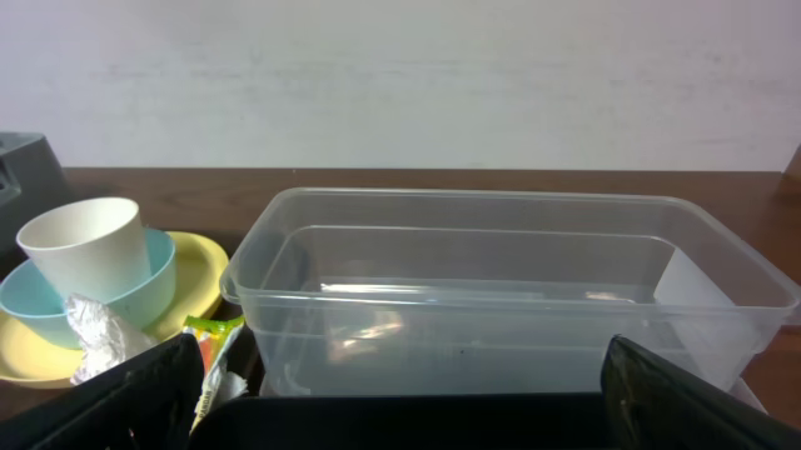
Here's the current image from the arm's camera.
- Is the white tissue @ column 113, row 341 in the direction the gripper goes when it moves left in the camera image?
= yes
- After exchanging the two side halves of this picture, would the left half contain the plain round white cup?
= no
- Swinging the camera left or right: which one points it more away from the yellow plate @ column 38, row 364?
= right
